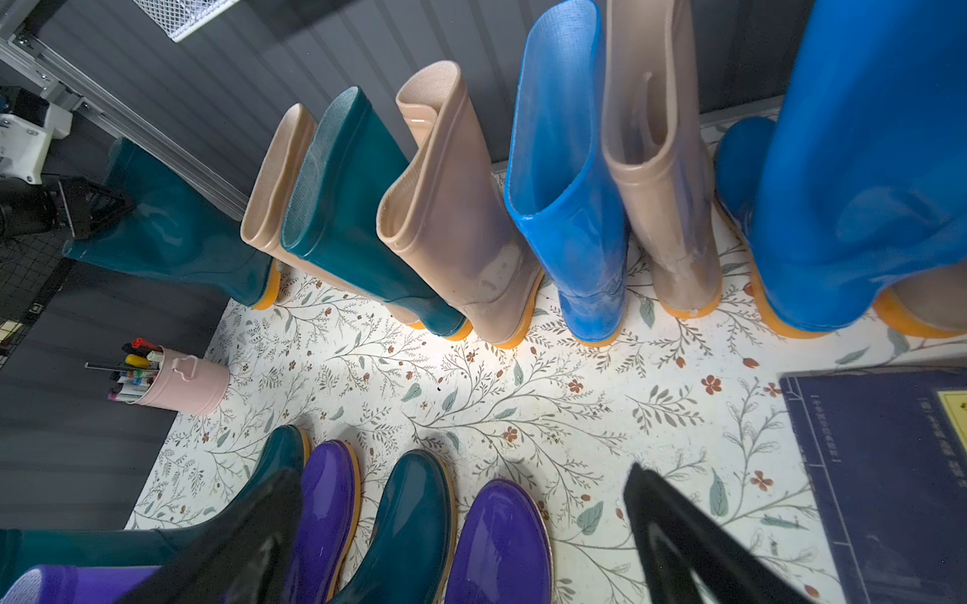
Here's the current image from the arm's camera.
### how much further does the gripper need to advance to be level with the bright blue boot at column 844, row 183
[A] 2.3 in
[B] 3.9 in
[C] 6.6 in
[C] 6.6 in

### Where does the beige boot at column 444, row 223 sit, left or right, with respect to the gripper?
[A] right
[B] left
[B] left

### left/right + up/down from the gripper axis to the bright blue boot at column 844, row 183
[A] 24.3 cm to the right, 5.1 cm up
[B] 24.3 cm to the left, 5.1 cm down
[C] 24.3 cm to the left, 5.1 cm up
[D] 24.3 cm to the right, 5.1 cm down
[A] 24.3 cm to the right, 5.1 cm up

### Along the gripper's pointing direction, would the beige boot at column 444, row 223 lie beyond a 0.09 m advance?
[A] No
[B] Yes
[B] Yes

